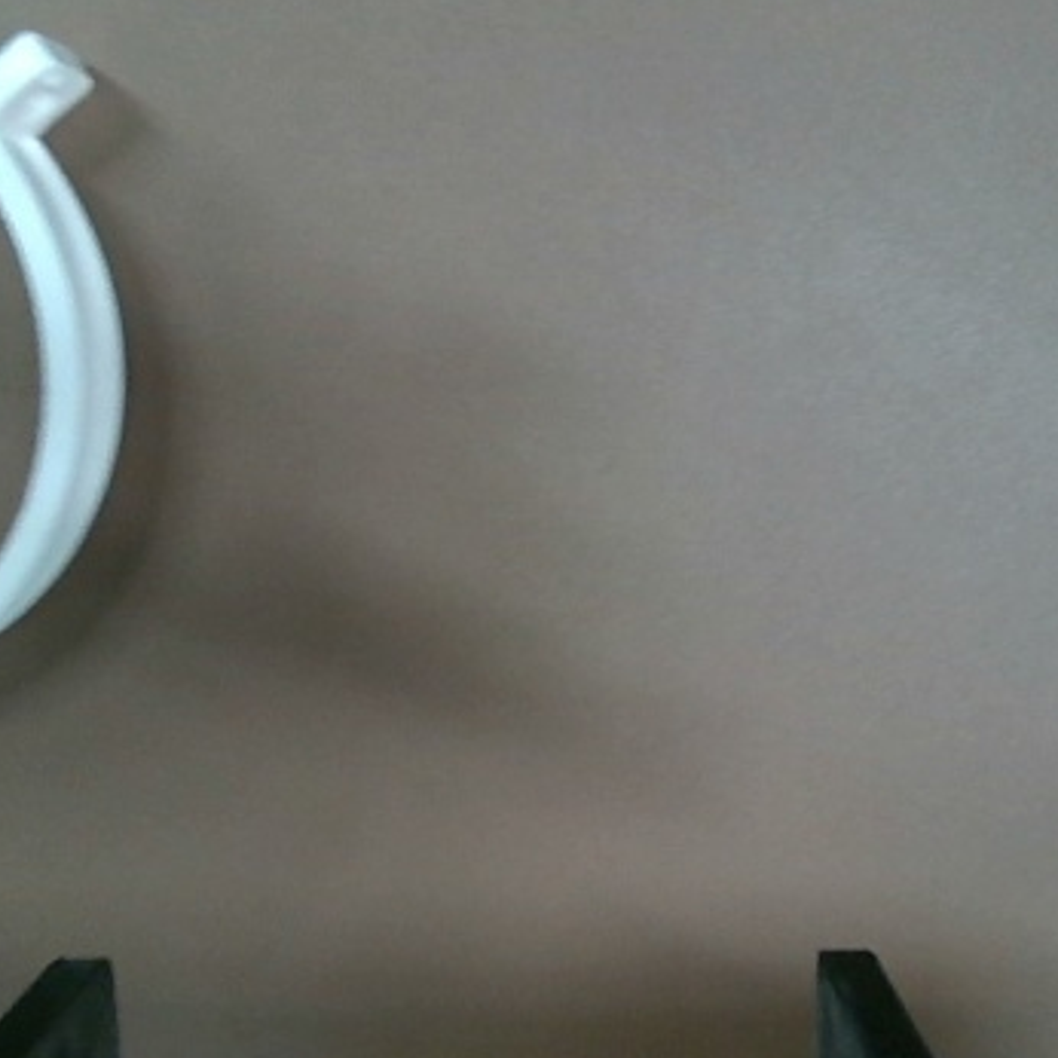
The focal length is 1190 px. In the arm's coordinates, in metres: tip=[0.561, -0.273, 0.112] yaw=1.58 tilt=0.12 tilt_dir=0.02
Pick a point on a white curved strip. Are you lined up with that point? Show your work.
White curved strip: at (77, 466)
Where the gripper would land: (503, 696)
Offset right in the picture: about -0.088 m
Offset up in the picture: about 0.058 m
Picture right, in the arm's axes = (cos(yaw), sin(yaw)) = (cos(1.58), sin(1.58)) = (-0.009, 1.000)
Picture up, in the arm's axes = (-sin(yaw), cos(yaw)) = (-1.000, -0.009)
Move = offset right * picture right + offset up * picture up = -0.088 * (-0.009, 1.000) + 0.058 * (-1.000, -0.009) = (-0.057, -0.089) m
Goal = tip + move = (0.561, -0.273) + (-0.057, -0.089) = (0.504, -0.362) m
Distance to move = sqrt((-0.057)^2 + (-0.089)^2) = 0.106 m
Lined up (within 0.02 m)? 0.106 >= 0.02, so no
